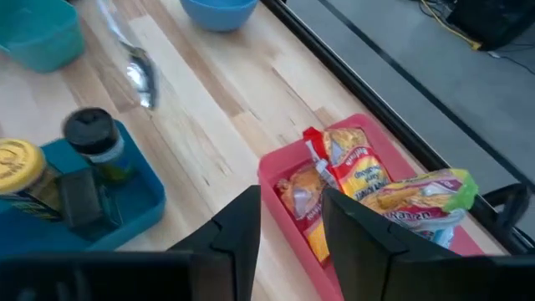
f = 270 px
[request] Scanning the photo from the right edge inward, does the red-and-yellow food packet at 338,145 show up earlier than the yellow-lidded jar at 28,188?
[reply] yes
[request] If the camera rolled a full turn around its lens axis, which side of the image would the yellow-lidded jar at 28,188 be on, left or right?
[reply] left
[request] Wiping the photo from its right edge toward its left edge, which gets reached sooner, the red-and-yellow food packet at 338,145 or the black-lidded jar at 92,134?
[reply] the red-and-yellow food packet
